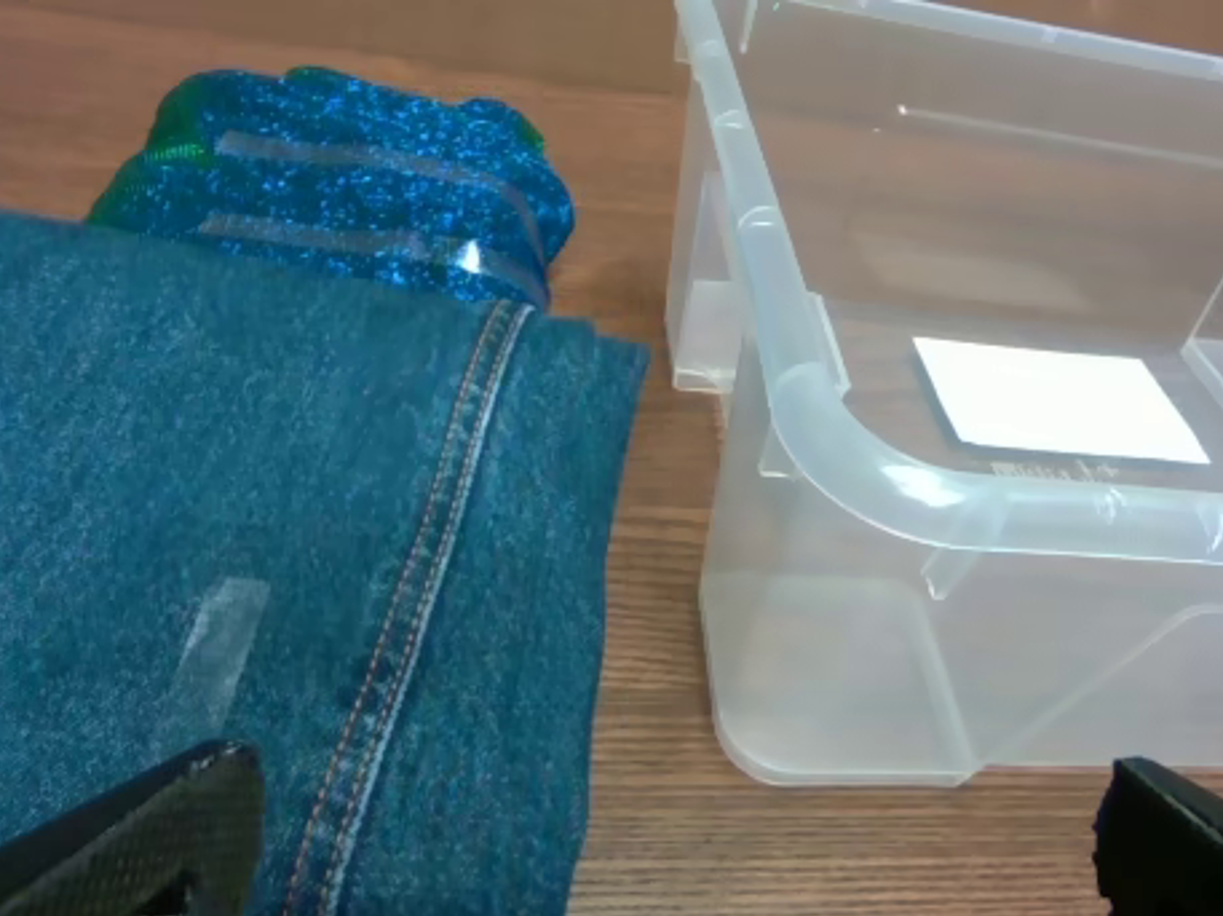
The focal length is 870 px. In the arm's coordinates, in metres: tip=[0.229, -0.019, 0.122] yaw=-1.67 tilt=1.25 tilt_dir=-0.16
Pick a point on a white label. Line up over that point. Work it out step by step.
White label: at (1061, 397)
Where the gripper would land: below the image
Error right in the image ≈ 0.201 m
Error up in the image ≈ 0.267 m
Image right, in the arm's axes = (cos(yaw), sin(yaw)) = (cos(-1.67), sin(-1.67)) = (-0.099, -0.995)
Image up, in the arm's axes = (-sin(yaw), cos(yaw)) = (0.995, -0.099)
Move = error right · image right + error up · image up = 0.201 · (-0.099, -0.995) + 0.267 · (0.995, -0.099) = (0.246, -0.226) m
Target = tip + move = (0.229, -0.019) + (0.246, -0.226) = (0.475, -0.245) m
Distance to move = √(0.246² + (-0.226)²) = 0.334 m
Lined up to begin with (within 0.02 m)? 0.334 ≥ 0.02, so no
